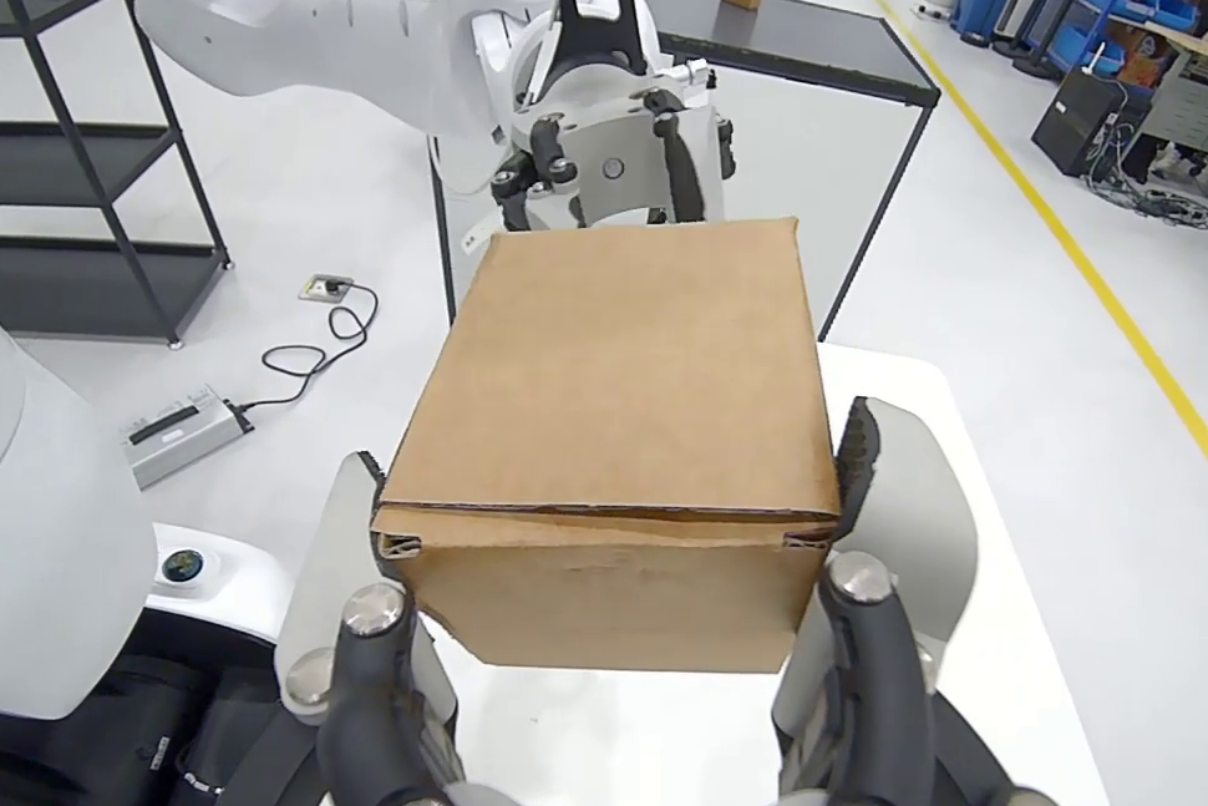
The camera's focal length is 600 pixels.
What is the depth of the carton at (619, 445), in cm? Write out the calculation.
Actual size ≈ 7.8 cm
Edges: (400, 445), (831, 445)
Size in pixels = 831 − 400 = 431 px
Depth = focal length × actual size / size in pixels = 600 × 7.8 / 431 = 10.9 cm
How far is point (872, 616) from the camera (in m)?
0.080
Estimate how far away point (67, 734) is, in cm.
70.3
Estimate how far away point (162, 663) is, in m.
0.808
